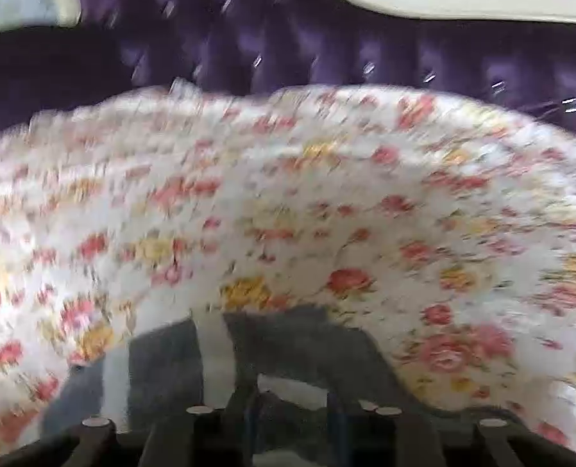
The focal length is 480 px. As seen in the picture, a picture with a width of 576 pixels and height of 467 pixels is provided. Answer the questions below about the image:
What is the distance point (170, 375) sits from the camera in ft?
0.567

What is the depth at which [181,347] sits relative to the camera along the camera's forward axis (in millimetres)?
185

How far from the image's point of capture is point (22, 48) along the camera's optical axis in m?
0.654

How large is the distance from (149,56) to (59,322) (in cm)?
62.4

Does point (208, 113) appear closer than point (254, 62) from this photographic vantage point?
Yes

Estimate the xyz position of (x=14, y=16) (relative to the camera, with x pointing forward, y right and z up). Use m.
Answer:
(0.779, -0.545, 0.451)

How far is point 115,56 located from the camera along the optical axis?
29.77 inches

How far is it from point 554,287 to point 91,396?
0.258 meters

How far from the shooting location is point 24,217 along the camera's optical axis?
383mm

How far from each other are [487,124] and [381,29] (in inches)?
8.58

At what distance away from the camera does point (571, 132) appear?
0.479 metres

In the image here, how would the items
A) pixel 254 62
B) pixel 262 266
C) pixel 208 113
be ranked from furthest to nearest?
pixel 254 62 → pixel 208 113 → pixel 262 266

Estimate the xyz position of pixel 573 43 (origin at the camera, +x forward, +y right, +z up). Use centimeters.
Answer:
(46.0, 33.2, 23.3)

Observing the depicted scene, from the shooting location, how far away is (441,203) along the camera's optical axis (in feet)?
1.138

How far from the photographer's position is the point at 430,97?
0.569 m

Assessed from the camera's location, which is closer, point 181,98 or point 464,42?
point 464,42

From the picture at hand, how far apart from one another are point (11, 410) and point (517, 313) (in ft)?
0.920

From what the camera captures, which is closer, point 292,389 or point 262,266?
point 292,389

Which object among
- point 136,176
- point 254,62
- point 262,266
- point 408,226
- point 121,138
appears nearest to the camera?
point 262,266

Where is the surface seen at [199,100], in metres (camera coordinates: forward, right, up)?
(0.647, -0.123, 0.187)

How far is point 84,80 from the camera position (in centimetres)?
72.4

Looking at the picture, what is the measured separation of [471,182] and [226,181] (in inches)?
7.98

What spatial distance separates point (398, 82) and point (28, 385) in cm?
57.4
